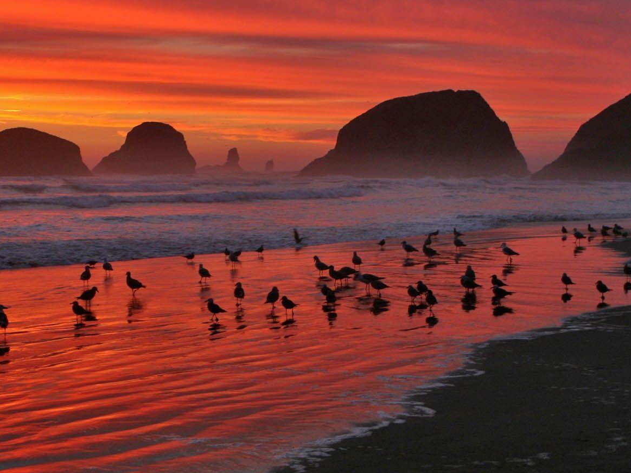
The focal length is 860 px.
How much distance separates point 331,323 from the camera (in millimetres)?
15498

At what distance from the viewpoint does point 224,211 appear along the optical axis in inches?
2056

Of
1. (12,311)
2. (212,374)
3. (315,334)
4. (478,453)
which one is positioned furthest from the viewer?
(12,311)

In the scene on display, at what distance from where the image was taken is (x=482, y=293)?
63.5 feet

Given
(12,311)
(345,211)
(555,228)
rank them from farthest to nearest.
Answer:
(345,211)
(555,228)
(12,311)

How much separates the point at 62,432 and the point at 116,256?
72.1ft

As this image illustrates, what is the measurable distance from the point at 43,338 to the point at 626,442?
981 cm

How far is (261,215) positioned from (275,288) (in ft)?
102

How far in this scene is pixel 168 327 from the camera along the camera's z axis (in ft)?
50.4

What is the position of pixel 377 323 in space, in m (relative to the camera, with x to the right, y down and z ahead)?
(1.11, 1.58, 15.52)

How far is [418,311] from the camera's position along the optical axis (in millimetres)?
16919

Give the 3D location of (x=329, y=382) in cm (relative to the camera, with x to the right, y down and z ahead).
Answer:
(17, 183, 1071)

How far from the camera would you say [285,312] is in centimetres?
1682

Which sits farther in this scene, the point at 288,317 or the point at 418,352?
the point at 288,317

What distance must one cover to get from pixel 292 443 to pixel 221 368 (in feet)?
12.5

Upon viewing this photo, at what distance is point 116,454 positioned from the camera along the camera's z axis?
7.77 meters

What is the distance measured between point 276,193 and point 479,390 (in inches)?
2343

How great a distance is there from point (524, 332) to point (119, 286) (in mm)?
11582

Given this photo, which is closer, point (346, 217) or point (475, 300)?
point (475, 300)

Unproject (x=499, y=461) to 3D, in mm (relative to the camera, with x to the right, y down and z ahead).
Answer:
(1547, 1904, 7272)

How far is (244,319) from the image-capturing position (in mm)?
16261

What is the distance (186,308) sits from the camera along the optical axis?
17.6 meters
